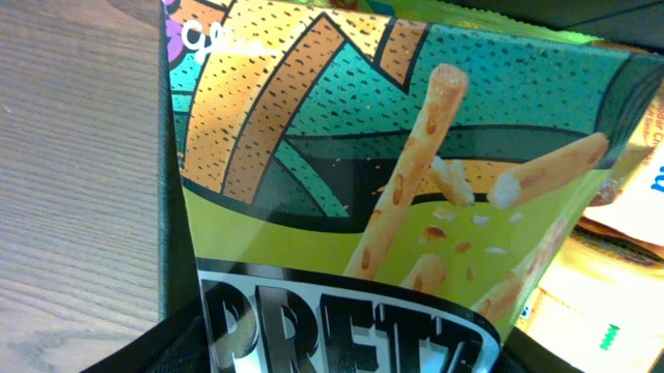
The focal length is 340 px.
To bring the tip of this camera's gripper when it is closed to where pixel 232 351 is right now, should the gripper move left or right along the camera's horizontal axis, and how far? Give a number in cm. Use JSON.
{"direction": "left", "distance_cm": 2.0}

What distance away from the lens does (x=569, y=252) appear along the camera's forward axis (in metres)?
0.126

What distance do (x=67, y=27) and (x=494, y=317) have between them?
0.202 meters

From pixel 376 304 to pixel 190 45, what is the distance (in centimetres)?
5.6

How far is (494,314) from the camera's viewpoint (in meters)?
0.062

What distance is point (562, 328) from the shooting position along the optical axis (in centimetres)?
12.5

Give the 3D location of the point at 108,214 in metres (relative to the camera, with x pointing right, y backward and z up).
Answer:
(-0.125, -0.184, -0.015)

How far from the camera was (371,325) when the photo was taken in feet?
0.212

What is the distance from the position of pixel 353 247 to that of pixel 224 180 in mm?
26

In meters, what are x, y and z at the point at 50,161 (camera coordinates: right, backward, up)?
(-0.150, -0.175, 0.014)

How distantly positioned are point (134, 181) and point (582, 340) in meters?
0.211

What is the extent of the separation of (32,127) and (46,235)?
0.206 feet

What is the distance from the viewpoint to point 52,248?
0.636 ft

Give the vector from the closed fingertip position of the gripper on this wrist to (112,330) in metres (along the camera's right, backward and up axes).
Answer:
(-0.140, -0.116, -0.057)

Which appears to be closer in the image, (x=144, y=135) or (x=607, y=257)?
(x=607, y=257)

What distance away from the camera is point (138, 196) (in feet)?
0.586

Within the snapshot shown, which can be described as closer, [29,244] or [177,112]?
[177,112]

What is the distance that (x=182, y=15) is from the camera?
55 millimetres

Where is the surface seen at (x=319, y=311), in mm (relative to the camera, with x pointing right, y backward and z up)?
(-3, -65, -24)

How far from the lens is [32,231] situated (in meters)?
0.191

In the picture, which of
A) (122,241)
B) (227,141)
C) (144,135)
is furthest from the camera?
(122,241)

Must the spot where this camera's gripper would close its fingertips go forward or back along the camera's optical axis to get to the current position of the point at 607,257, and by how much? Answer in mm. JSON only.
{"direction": "forward", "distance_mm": 25}

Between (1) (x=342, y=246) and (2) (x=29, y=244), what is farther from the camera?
(2) (x=29, y=244)

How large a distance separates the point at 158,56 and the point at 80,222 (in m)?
0.106

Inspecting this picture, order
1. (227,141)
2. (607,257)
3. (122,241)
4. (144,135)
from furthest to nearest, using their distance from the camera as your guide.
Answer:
(122,241) → (144,135) → (607,257) → (227,141)

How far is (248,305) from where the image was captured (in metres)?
0.067

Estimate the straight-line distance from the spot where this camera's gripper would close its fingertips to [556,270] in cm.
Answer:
9.0
